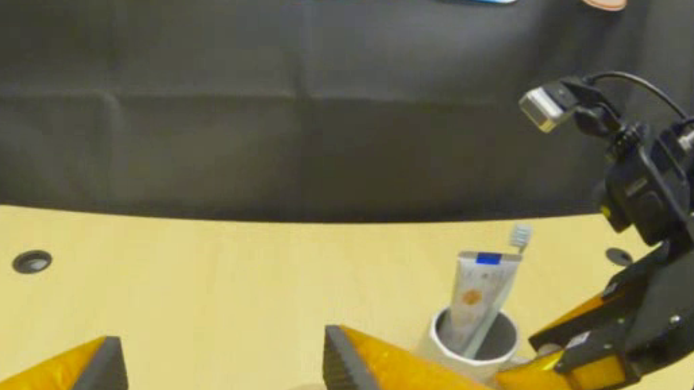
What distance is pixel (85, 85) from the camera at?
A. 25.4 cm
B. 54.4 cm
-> B
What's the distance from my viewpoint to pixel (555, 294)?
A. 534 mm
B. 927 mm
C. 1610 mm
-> A
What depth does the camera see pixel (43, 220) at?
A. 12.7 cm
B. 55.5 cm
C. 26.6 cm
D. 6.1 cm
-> B
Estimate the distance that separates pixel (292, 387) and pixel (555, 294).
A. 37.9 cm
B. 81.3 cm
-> A
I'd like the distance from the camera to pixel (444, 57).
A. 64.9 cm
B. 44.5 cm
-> A
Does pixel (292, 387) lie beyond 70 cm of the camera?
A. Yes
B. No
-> B
